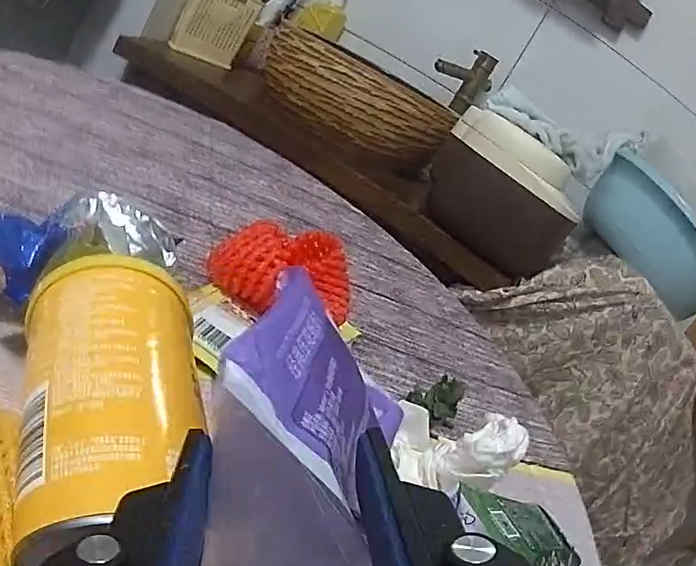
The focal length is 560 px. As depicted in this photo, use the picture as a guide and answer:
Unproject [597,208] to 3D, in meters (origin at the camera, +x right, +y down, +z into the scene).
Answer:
(0.434, -0.130, 0.886)

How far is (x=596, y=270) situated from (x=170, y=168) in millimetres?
627

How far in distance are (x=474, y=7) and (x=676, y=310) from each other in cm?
76.3

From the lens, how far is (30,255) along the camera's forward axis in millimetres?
219

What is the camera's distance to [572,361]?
2.558 ft

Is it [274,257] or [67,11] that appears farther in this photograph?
[67,11]

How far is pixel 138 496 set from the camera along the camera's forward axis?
8.8 centimetres

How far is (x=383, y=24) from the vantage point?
3.862 ft

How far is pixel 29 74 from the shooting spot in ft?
1.548

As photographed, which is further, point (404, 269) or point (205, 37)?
point (205, 37)

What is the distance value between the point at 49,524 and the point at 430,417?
27.2 centimetres

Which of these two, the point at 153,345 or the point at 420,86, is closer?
the point at 153,345

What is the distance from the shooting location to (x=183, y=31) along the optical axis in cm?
95.8

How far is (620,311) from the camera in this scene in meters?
0.750

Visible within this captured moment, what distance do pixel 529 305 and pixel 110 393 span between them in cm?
71.3

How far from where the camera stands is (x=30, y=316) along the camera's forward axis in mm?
188

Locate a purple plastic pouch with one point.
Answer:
(297, 443)

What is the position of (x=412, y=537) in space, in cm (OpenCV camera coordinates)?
(1.1, 4.1, 8.3)
